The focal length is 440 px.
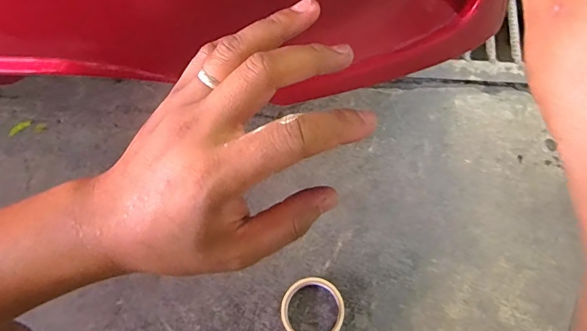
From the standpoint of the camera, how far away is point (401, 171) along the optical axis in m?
0.749

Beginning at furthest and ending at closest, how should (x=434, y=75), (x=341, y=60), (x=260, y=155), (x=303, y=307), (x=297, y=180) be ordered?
(x=434, y=75) > (x=297, y=180) > (x=303, y=307) > (x=341, y=60) > (x=260, y=155)

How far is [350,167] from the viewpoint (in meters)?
0.788

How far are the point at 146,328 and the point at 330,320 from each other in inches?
10.98

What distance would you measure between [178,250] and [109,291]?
56.8 cm

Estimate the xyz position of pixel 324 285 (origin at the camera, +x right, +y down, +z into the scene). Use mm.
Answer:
(47, 179, 683)

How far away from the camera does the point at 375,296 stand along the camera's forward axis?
68.3 cm

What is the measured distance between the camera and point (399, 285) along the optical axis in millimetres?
685

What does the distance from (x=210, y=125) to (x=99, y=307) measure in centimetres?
62.1

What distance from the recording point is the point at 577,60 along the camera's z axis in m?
0.136

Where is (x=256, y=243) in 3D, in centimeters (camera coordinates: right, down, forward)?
(-2.0, 4.1, 24.2)

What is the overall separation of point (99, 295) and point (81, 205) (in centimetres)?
55.2

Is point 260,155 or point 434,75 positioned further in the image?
point 434,75

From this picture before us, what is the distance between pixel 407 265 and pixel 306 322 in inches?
6.97

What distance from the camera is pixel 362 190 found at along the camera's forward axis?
0.761 meters

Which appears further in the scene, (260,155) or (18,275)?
(18,275)

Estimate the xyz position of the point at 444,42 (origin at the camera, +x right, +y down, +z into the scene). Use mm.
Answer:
(123, -100, 353)

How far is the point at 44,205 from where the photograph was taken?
25.3cm

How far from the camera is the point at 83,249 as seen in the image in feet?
0.789

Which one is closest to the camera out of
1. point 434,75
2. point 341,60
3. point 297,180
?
point 341,60

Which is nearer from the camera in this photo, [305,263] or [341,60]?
[341,60]

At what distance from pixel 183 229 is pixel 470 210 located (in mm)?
596

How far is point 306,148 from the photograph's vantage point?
0.204 m
